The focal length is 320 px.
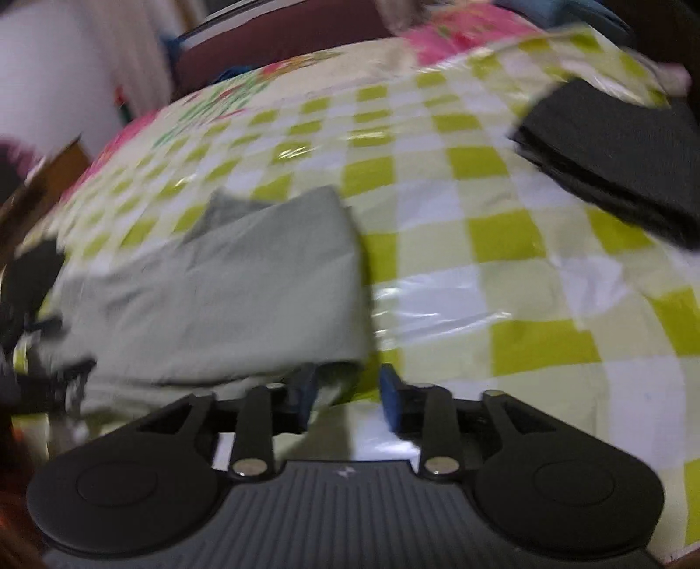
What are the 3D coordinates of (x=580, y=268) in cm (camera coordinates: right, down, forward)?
(16.7, -1.7, 19.1)

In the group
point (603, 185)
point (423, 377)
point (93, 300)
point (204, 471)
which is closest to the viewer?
point (204, 471)

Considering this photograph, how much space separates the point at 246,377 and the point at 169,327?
8.9 cm

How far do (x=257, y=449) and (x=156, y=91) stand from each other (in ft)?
9.086

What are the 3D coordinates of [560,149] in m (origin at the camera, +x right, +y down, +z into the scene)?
(0.192, -0.127, 0.228)

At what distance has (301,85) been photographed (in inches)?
26.31

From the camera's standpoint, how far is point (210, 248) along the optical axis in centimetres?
28.5

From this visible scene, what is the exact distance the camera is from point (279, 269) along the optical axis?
9.77 inches

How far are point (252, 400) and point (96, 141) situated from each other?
2.810 metres

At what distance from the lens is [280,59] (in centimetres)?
173.6

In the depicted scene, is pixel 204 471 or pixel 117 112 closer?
pixel 204 471

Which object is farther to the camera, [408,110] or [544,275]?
[408,110]

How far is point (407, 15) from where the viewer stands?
1.452 m

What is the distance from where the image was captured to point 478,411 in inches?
3.22

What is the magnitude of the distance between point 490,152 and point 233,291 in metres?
0.286

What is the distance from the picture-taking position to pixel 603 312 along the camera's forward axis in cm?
16.4

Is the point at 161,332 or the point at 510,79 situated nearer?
the point at 161,332

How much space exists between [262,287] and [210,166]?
0.341 metres

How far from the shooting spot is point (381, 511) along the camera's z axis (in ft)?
0.149

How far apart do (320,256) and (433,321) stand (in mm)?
95

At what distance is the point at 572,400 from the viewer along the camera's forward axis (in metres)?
0.141

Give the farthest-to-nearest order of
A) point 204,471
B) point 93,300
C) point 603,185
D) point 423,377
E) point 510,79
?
point 510,79 > point 93,300 > point 603,185 > point 423,377 > point 204,471

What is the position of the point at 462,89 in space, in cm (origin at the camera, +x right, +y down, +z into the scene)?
(18.7, -32.9, 43.6)
